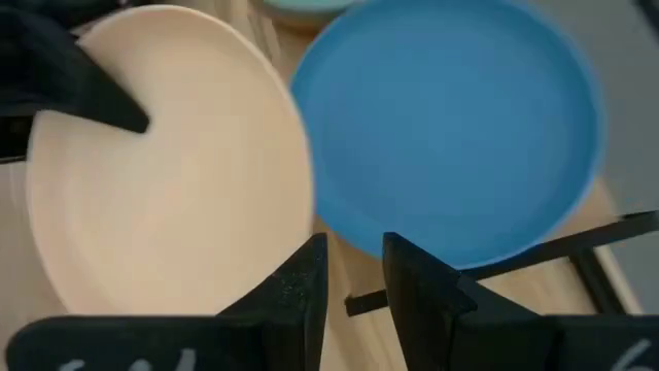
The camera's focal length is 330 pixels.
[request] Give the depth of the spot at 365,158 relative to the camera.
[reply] The camera is 23.8 cm from the spot at 365,158.
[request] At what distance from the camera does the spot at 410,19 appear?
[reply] About 25.3 cm from the camera.
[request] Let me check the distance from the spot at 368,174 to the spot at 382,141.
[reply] Approximately 2.7 cm.
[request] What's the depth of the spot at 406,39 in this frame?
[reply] 25.4 cm.
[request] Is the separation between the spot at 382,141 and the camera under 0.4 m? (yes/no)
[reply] Yes.
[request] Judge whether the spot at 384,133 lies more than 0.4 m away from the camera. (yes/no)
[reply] No.
